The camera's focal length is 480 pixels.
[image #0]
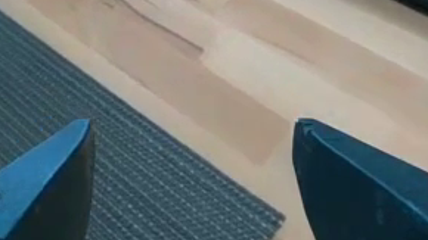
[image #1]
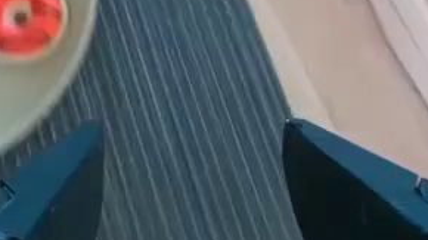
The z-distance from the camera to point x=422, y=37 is 29.4 centimeters.
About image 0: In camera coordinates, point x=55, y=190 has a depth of 7.4 centimeters.
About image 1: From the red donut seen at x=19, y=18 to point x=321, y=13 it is 17.1 centimeters.
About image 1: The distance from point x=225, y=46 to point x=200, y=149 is 6.0 centimeters.
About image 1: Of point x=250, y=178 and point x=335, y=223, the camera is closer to point x=335, y=223.
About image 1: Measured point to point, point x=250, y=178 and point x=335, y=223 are 17.4 centimeters apart.
